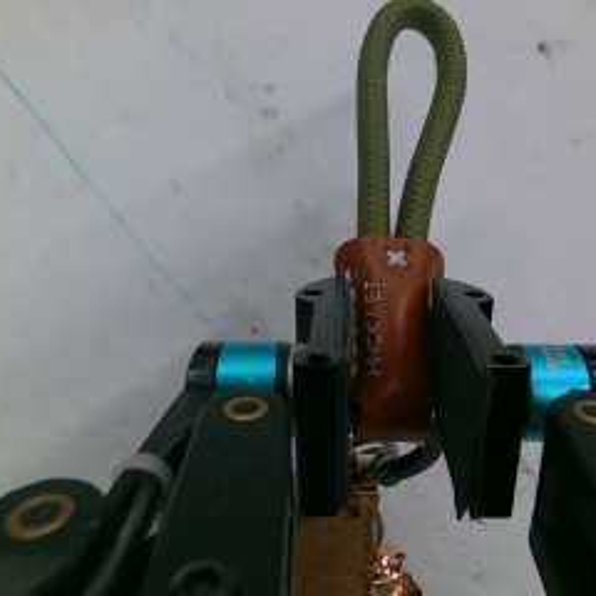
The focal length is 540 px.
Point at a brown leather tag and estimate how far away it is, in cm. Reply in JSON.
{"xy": [393, 266], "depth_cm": 10.3}
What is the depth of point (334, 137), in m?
0.180
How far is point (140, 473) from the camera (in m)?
0.066
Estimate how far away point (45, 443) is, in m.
0.134
